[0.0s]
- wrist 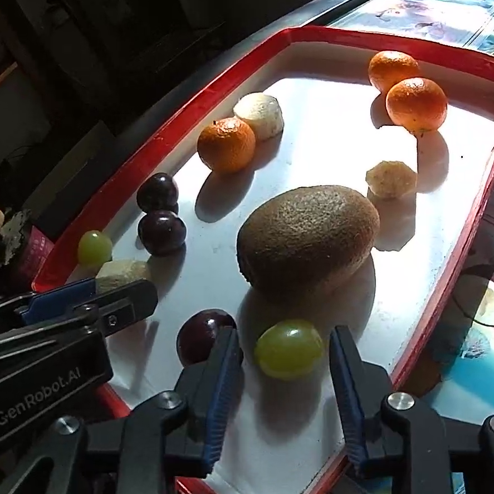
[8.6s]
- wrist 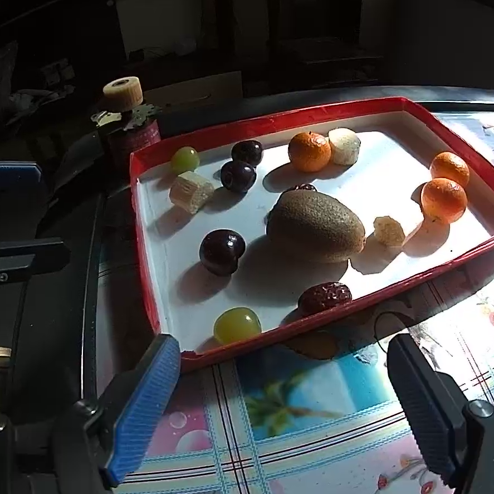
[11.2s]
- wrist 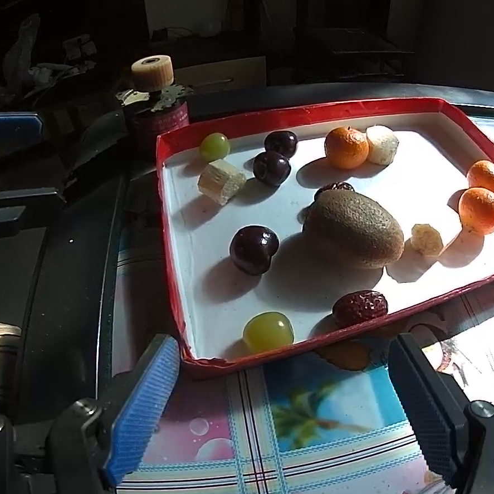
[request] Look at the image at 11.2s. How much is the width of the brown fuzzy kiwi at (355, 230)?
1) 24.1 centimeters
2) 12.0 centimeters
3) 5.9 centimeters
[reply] 3
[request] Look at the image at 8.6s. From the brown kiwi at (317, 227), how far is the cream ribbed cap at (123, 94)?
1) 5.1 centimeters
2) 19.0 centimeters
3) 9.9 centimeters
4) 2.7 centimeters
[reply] 2
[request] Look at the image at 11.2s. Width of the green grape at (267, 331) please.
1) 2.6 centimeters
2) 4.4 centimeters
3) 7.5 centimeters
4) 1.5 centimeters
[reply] 1
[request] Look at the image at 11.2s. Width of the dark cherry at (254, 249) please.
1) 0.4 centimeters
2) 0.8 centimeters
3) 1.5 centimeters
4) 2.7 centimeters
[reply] 4
